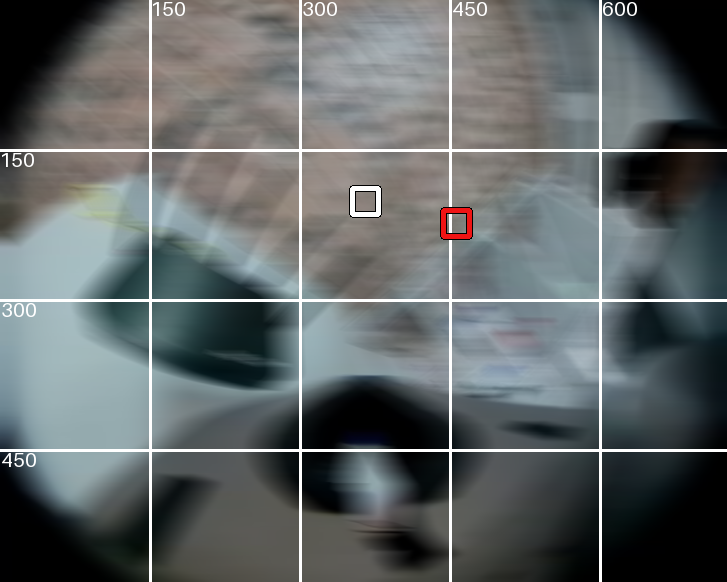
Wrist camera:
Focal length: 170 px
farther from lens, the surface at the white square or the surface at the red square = surface at the red square
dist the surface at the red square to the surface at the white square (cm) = 43.4
